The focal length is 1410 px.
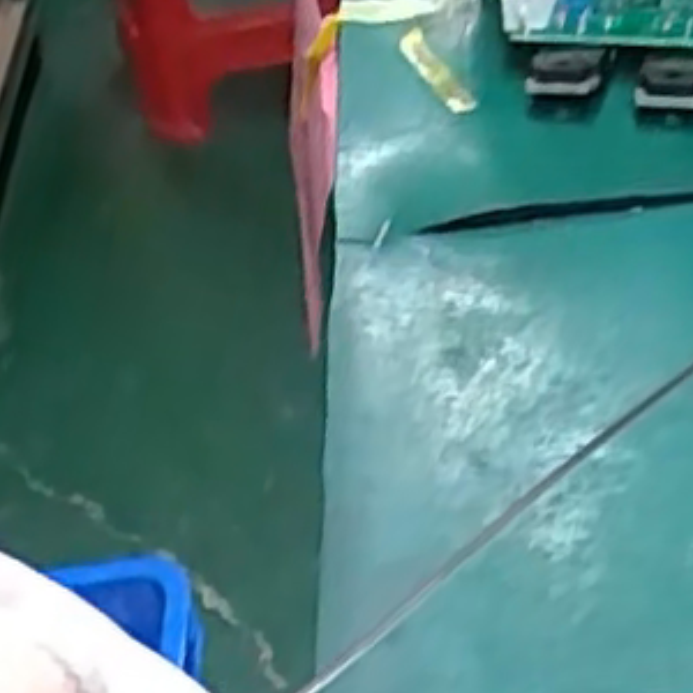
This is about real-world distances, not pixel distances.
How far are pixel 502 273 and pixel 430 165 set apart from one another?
4.1 cm

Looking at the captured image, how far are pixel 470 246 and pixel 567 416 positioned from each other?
0.178 feet

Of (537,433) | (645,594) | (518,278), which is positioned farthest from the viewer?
(518,278)

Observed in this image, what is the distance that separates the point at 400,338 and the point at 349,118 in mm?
85

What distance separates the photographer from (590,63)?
318 mm

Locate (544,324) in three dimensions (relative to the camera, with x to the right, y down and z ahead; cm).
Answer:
(3.6, -0.4, 25.4)

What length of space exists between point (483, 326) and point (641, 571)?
0.066 metres

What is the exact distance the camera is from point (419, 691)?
0.193 meters

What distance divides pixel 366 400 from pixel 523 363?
0.098 feet

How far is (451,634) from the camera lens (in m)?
0.202

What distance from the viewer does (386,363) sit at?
0.250 m

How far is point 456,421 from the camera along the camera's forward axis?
0.236 metres

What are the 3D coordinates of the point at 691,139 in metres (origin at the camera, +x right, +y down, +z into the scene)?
(0.072, -0.043, 0.295)

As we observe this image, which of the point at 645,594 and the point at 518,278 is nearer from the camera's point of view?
the point at 645,594

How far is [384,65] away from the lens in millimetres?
344

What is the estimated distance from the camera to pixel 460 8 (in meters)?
0.373

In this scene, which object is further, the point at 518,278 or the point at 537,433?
the point at 518,278

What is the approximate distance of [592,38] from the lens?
1.051 feet

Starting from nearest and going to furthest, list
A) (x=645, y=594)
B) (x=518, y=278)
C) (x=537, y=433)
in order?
(x=645, y=594) → (x=537, y=433) → (x=518, y=278)

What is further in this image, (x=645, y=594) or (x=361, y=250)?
(x=361, y=250)

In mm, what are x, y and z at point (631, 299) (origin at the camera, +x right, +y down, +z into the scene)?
(52, -9, 256)

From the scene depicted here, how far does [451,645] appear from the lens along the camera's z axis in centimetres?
20.0

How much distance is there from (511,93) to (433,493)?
131 mm
